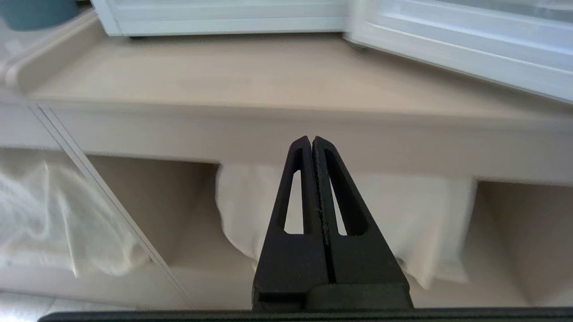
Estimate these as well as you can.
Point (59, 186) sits 0.688 metres from the camera.
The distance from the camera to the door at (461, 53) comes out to 0.302 metres.
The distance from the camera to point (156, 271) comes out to 0.752 metres.
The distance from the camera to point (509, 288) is 0.657 metres.
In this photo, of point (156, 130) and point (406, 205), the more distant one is point (406, 205).
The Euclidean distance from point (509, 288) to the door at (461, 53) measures 0.633 metres.
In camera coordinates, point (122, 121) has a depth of 0.367 metres.
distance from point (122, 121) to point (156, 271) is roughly 0.527 metres
